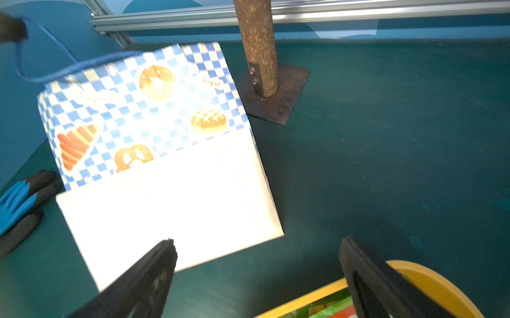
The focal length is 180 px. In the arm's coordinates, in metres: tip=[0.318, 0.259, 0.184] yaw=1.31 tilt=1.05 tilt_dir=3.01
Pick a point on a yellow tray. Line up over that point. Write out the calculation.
Yellow tray: pixel (433, 280)
Spot straight below the gripper: (281, 266)
Error right in the picture ~ 0.133 m
Error up in the picture ~ -0.011 m
Picture right, in the arm's axes = (cos(yaw), sin(yaw)) = (cos(1.31), sin(1.31)) = (0.258, 0.966)
Picture up, in the arm's axes = (-sin(yaw), cos(yaw)) = (-0.966, 0.258)
Move = error right * picture right + error up * picture up = 0.133 * (0.258, 0.966) + (-0.011) * (-0.966, 0.258) = (0.045, 0.126) m
Target = tip + move = (0.318, 0.259) + (0.045, 0.126) = (0.363, 0.385) m
Length of the move = sqrt(0.045**2 + 0.126**2) = 0.134 m
Lined up to begin with (within 0.02 m)? 0.134 >= 0.02, so no
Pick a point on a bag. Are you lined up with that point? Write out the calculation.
Bag: pixel (165, 198)
Spot straight below the gripper: (281, 266)
Error right in the picture ~ -0.133 m
Error up in the picture ~ 0.066 m
Picture right, in the arm's axes = (cos(yaw), sin(yaw)) = (cos(1.31), sin(1.31)) = (0.258, 0.966)
Picture up, in the arm's axes = (-sin(yaw), cos(yaw)) = (-0.966, 0.258)
Move = error right * picture right + error up * picture up = -0.133 * (0.258, 0.966) + 0.066 * (-0.966, 0.258) = (-0.098, -0.111) m
Target = tip + move = (0.318, 0.259) + (-0.098, -0.111) = (0.220, 0.148) m
Length of the move = sqrt((-0.098)**2 + (-0.111)**2) = 0.148 m
Lined up (within 0.02 m)? 0.148 >= 0.02, so no
